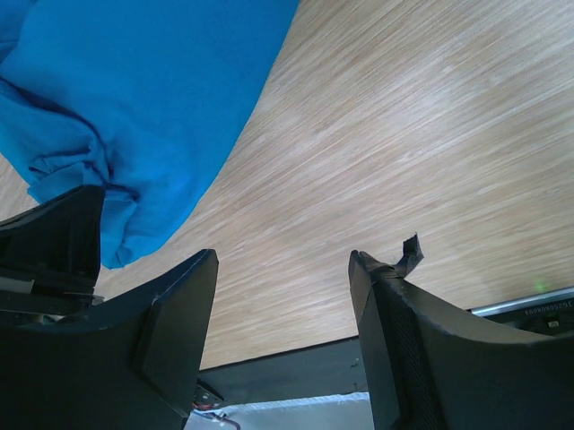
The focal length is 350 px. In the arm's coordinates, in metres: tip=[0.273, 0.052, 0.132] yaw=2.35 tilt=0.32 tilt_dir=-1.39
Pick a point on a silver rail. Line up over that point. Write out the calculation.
Silver rail: pixel (507, 306)
Where the gripper would land: (331, 131)
Gap right in the image: about 0.168 m
Gap up in the image: about -0.149 m
Image right, in the arm's axes = (cos(yaw), sin(yaw)) = (cos(2.35), sin(2.35)) = (-0.703, 0.711)
Image up, in the arm's axes = (-sin(yaw), cos(yaw)) = (-0.711, -0.703)
Move = gap right * image right + gap up * image up = 0.168 * (-0.703, 0.711) + (-0.149) * (-0.711, -0.703) = (-0.012, 0.224) m
New position = tip + move = (0.273, 0.052) + (-0.012, 0.224) = (0.261, 0.276) m
Distance to move = sqrt((-0.012)^2 + 0.224^2) = 0.224 m
Lined up to begin with (within 0.02 m)? 0.224 >= 0.02, so no
